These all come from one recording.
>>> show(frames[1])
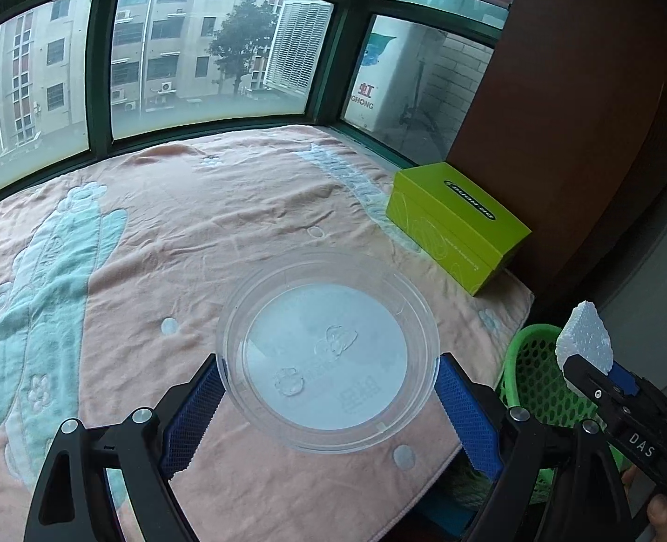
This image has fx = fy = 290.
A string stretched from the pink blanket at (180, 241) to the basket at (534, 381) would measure 581 millimeters.
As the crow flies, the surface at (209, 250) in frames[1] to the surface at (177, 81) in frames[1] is 469 millimeters.
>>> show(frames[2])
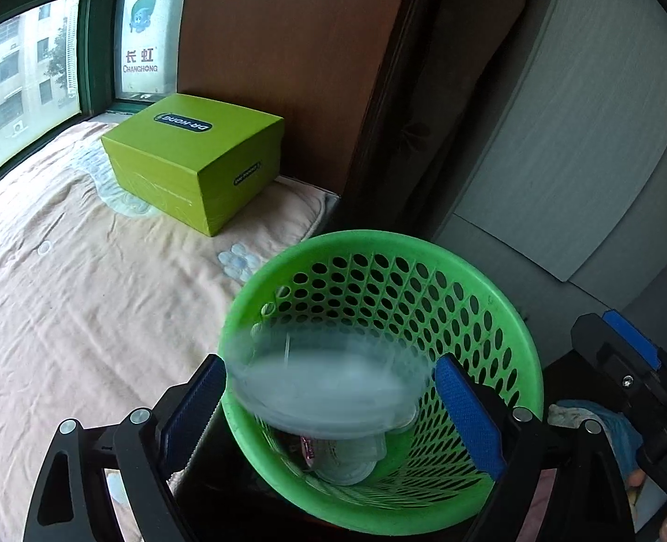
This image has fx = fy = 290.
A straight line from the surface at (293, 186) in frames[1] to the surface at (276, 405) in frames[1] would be 418 millimeters long.
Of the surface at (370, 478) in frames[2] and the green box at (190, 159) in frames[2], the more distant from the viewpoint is the surface at (370, 478) in frames[2].
